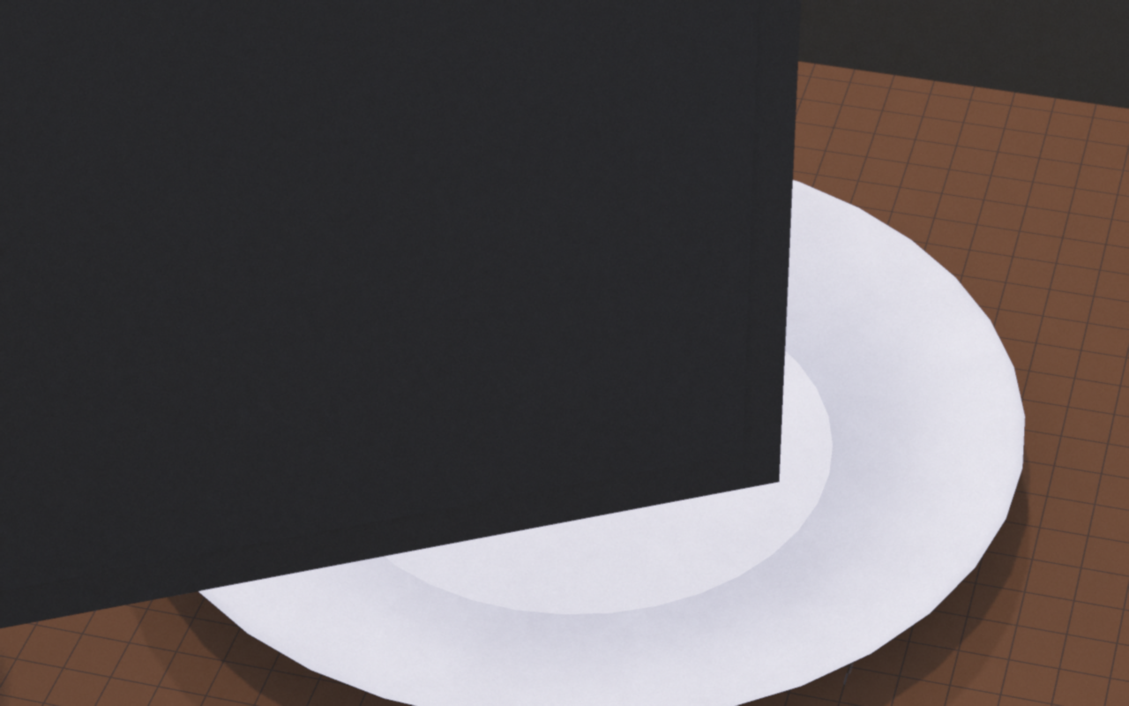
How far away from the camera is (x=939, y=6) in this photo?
4.452ft

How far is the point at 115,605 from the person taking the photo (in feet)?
2.21

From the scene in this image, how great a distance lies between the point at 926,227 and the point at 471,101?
0.42 metres

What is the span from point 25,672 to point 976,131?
0.38m

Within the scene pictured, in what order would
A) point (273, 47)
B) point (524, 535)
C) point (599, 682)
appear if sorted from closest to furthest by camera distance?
point (273, 47)
point (599, 682)
point (524, 535)

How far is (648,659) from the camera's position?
847 mm

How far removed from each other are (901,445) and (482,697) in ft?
0.53

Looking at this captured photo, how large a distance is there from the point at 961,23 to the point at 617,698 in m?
0.60

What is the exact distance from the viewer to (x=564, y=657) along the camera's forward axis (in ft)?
2.79

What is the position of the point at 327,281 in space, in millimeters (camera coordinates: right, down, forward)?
(-47, -14, 635)

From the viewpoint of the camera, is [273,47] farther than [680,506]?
No

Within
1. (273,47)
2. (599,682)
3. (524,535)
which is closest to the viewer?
(273,47)

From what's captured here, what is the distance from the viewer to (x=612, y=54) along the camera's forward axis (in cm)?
61.9

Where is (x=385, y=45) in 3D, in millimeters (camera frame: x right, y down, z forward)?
(-34, -59, 604)

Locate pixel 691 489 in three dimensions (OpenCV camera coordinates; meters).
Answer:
(0.028, 0.030, 0.698)

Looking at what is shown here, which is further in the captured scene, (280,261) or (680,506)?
(680,506)

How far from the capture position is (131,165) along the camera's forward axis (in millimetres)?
605

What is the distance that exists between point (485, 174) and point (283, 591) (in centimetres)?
26.5

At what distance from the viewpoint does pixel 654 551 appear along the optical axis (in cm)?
89.2

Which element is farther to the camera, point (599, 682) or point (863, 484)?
point (863, 484)

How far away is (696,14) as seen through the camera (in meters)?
0.62

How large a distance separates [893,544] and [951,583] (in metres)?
0.03

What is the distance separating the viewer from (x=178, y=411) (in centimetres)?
64.6
